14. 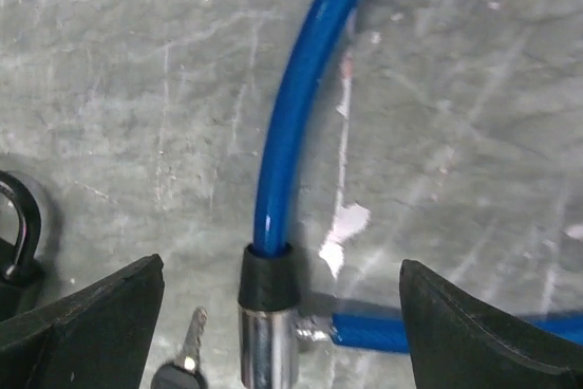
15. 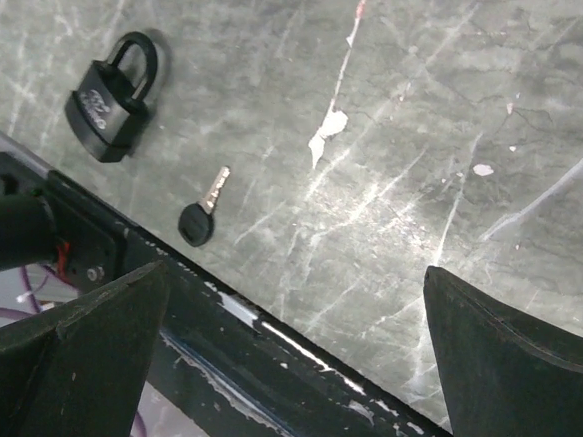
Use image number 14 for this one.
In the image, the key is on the left.
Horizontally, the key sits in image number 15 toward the left.
